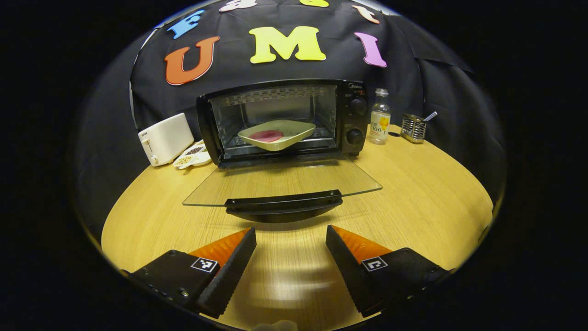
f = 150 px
please estimate depth for the point at (217,174)
Options: 17.7 centimeters | 10.9 centimeters | 47.4 centimeters | 29.0 centimeters
29.0 centimeters

How far is the point at (299,128) from where the picture was taken?
Options: 29.0 centimeters | 13.4 centimeters
29.0 centimeters

What distance separates the point at (228,152) from the camera?
Options: 28.6 centimeters | 57.5 centimeters | 40.5 centimeters
28.6 centimeters

What's the camera's distance to the point at (187,140)?
Options: 86.9 centimeters | 44.2 centimeters
44.2 centimeters

please estimate depth for the point at (404,216)
Options: 33.9 centimeters | 73.1 centimeters | 15.7 centimeters | 7.3 centimeters
15.7 centimeters

Is the point at (279,135) nearer to the point the photo was taken from than the point at (269,213)?
Options: No | Yes
No

Estimate how far the point at (228,152) lies from the point at (279,135) in the physical scene.
Options: 23.3 centimeters | 5.5 centimeters | 11.3 centimeters | 48.1 centimeters
11.3 centimeters

